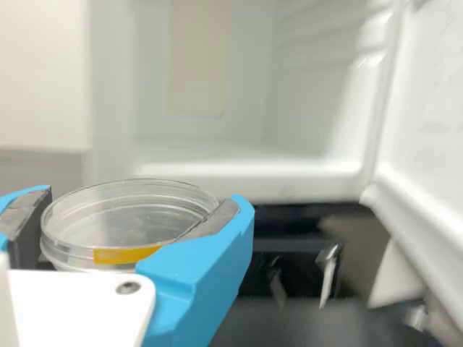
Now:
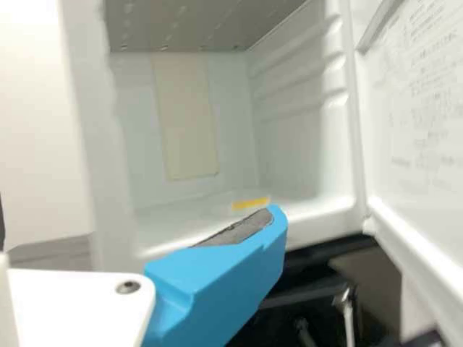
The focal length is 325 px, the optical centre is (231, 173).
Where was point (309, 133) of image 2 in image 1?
[329, 91]
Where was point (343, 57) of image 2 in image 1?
[390, 11]
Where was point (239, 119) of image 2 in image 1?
[256, 64]
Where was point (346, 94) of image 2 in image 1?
[383, 54]
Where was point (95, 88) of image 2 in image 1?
out of view
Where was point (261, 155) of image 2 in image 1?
[271, 107]
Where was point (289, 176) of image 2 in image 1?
[296, 134]
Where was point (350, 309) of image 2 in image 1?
[332, 267]
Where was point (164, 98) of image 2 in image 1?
[183, 22]
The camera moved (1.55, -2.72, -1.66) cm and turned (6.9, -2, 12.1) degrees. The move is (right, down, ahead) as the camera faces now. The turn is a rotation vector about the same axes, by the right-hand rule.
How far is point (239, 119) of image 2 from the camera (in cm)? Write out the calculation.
Match in image 1: (256, 64)
Lens distortion: small
With the camera's turn undone = (256, 64) rotated by (-6.9, 2, -12.1) degrees = (248, 102)
Shift in y = 102 - 119 = -17 px
Pixels from centre = 102 - 173 = -71 px
Depth = (focal length * move down - pixels from centre * move ahead) / shift = (325 * (-2.72) - (-71) * (-1.66)) / (-17) = (-884 - 117.86) / (-17) = -1001.86 / (-17) = 58.9 cm
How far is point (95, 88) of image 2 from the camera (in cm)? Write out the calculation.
Match in image 1: out of view, so can't triangulate
Depth by eye ~ 29.4 cm
